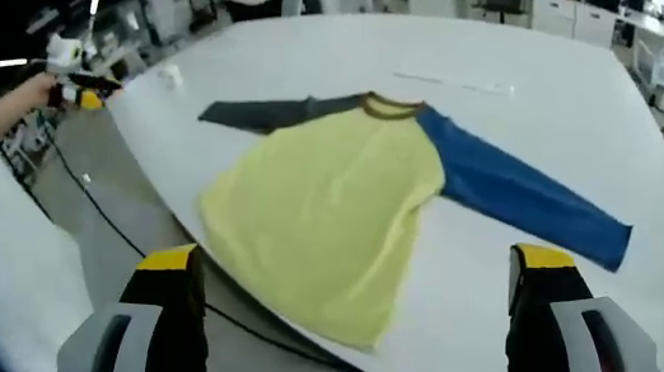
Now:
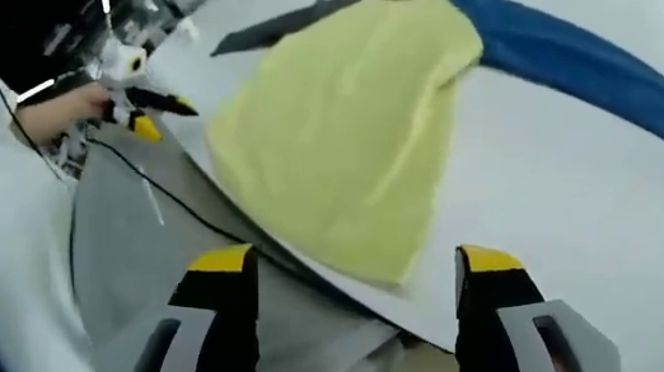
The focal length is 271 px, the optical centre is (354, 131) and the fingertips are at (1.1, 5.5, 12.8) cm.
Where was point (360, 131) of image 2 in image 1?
[345, 237]
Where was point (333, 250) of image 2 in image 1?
[318, 321]
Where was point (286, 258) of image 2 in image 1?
[274, 325]
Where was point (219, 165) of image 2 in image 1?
[212, 236]
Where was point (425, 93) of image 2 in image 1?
[399, 216]
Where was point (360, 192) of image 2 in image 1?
[343, 282]
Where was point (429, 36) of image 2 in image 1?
[404, 163]
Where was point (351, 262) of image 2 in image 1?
[333, 330]
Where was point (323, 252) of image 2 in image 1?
[310, 322]
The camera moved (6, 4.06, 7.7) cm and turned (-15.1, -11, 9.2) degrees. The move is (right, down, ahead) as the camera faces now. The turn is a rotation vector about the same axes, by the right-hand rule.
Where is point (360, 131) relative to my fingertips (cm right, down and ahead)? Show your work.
In image 1: (345, 237)
Lens distortion: small
Without the rotation = (345, 237) rotated by (15.1, 11, -9.2) degrees = (407, 158)
Disparity in x = 407 − 360 = 47 px
Pixels from centre = 407 − 354 = 53 px
Depth = (focal length × move right − pixels from centre × move ahead) / disparity = (271 × 6 − 53 × 7.7) / 47 = (1626 − 408.1) / 47 = 1217.9 / 47 = 25.9 cm
Right of the camera = (x − centre x) × depth / focal length = (360 − 354) × 25.9 / 271 = 0.6 cm
Down from the camera = (y − centre y) × depth / focal length = (131 − 131) × 25.9 / 271 = 0.0 cm
Offset = (right, down, depth) − fingertips = (0.6, 0.0, 25.9) − (1.1, 5.5, 12.8) = (-0.5, -5.5, 13.1) cm
If I closed now, would that point be between the fingertips? no
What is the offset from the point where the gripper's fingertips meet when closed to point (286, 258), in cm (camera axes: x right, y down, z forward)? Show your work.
In image 1: (274, 325)
Lens distortion: significant, but it mostly cancels in the depth
Without the rotation = (274, 325) rotated by (15.1, 11, -9.2) degrees = (357, 234)
Disparity in x = 357 − 286 = 71 px
Pixels from centre = 357 − 354 = 3 px
Depth = (focal length × move right − pixels from centre × move ahead) / disparity = (271 × 6 − 3 × 7.7) / 71 = (1626 − 23.1) / 71 = 1602.9 / 71 = 22.6 cm
Right of the camera ≈ -6.4 cm
Down from the camera ≈ 11.8 cm
Offset = (right, down, depth) − fingertips = (-6.4, 11.8, 22.6) − (1.1, 5.5, 12.8) = (-7.5, 6.3, 9.8) cm
If I closed now, would that point be between the fingertips? no
